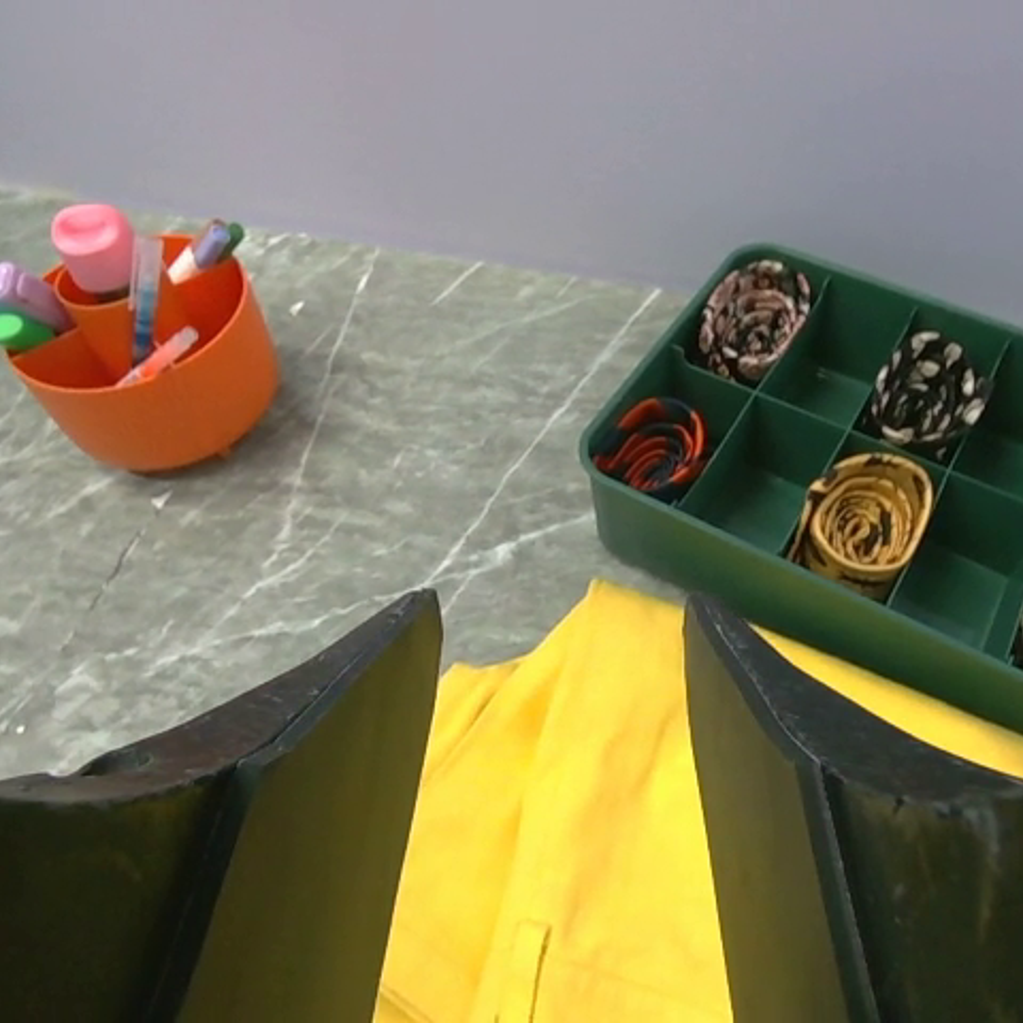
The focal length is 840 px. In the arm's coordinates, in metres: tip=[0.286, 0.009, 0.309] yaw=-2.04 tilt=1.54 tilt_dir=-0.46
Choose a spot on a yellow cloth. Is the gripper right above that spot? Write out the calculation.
Yellow cloth: at (555, 900)
Where the gripper would land: (594, 931)
Offset right in the image ≈ -0.017 m
Offset up in the image ≈ 0.012 m
Image right, in the arm's axes = (cos(yaw), sin(yaw)) = (cos(-2.04), sin(-2.04)) = (-0.452, -0.892)
Image up, in the arm's axes = (-sin(yaw), cos(yaw)) = (0.892, -0.452)
Move = offset right · image right + offset up · image up = -0.017 · (-0.452, -0.892) + 0.012 · (0.892, -0.452) = (0.018, 0.010) m
Target = tip + move = (0.286, 0.009) + (0.018, 0.010) = (0.304, 0.019) m
Distance to move = √(0.018² + 0.010²) = 0.021 m
Lined up (within 0.02 m)? 0.021 ≥ 0.02, so no
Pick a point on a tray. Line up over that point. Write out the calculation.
Tray: at (721, 559)
Where the gripper would land: (594, 931)
Offset right in the image ≈ 0.066 m
Offset up in the image ≈ 0.173 m
Image right, in the arm's axes = (cos(yaw), sin(yaw)) = (cos(-2.04), sin(-2.04)) = (-0.452, -0.892)
Image up, in the arm's axes = (-sin(yaw), cos(yaw)) = (0.892, -0.452)
Move = offset right · image right + offset up · image up = 0.066 · (-0.452, -0.892) + 0.173 · (0.892, -0.452) = (0.124, -0.137) m
Target = tip + move = (0.286, 0.009) + (0.124, -0.137) = (0.410, -0.128) m
Distance to move = √(0.124² + (-0.137)²) = 0.185 m
Lined up to begin with (within 0.02 m)? 0.185 ≥ 0.02, so no
